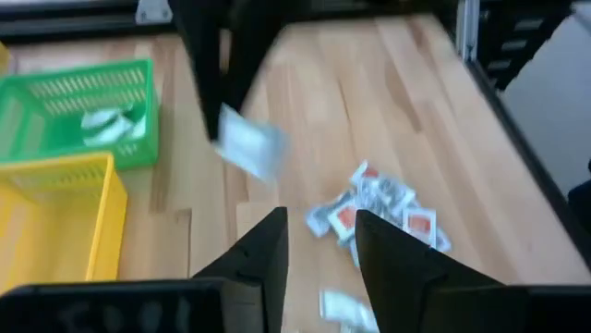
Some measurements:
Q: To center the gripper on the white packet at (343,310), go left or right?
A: Right
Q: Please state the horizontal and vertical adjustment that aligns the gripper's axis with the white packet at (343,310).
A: Right: 2.7 centimeters and down: 13.8 centimeters
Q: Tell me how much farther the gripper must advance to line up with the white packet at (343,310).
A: Roughly 9.5 centimeters
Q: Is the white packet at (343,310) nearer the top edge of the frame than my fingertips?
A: No
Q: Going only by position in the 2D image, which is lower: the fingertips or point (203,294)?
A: Point (203,294)
